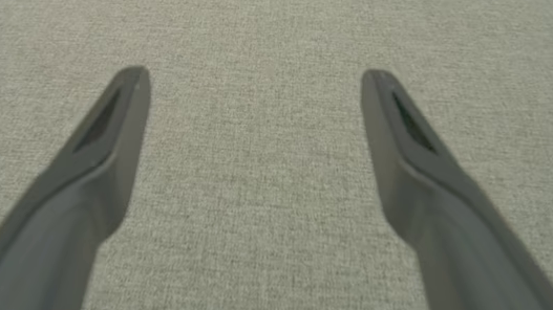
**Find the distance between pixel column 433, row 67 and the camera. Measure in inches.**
10.9 in, roughly.

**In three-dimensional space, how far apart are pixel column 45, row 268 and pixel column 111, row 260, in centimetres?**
That's roughly 13.7 cm.

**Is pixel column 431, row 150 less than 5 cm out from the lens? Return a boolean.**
False

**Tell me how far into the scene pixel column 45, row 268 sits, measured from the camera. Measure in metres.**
The camera is 0.066 m from pixel column 45, row 268.

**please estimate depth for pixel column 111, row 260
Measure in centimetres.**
Maybe 19.7 cm.

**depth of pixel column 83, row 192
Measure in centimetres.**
Close to 7.5 cm.

